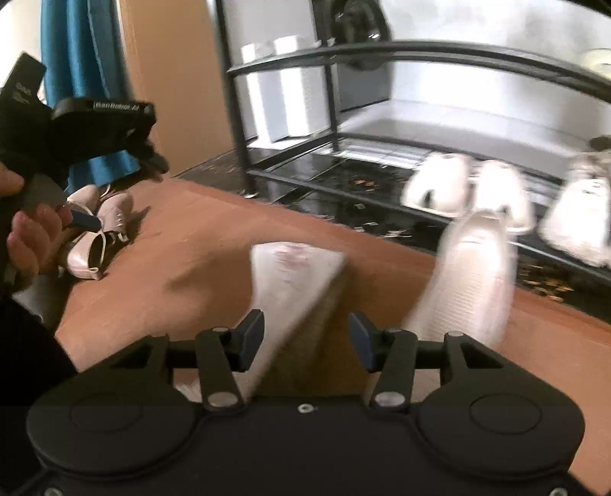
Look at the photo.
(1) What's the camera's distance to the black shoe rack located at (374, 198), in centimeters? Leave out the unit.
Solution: 38.2
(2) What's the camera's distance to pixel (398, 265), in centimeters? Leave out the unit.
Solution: 34.1
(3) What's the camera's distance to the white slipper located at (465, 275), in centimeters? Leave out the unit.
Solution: 23.2
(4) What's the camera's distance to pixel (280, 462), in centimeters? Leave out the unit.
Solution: 3.9
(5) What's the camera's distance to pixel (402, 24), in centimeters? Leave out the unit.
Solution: 120.3
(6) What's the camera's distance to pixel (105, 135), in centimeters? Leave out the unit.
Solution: 15.7
